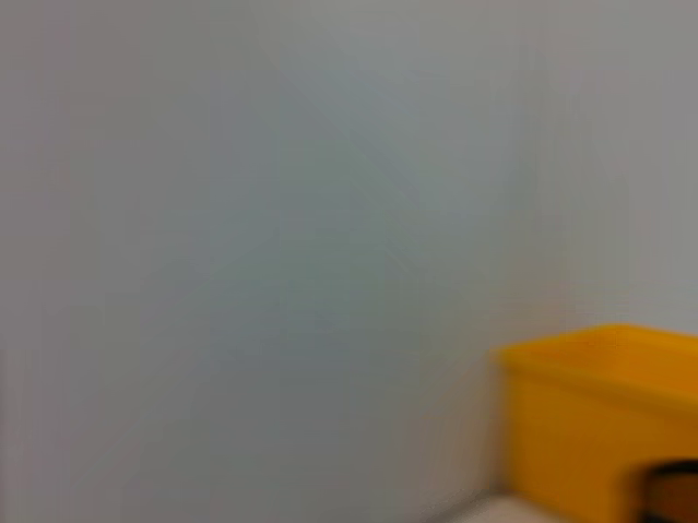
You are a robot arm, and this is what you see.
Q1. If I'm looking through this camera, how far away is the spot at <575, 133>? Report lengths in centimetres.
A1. That's 57.0 cm.

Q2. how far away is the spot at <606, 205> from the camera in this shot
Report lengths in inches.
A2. 24.2 in from the camera.

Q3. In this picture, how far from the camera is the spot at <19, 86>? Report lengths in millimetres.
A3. Roughly 291 mm from the viewpoint.

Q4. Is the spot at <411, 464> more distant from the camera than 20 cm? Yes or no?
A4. Yes.

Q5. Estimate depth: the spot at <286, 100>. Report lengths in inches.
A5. Roughly 15.0 in.

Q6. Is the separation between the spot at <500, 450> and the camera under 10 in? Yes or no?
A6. No.

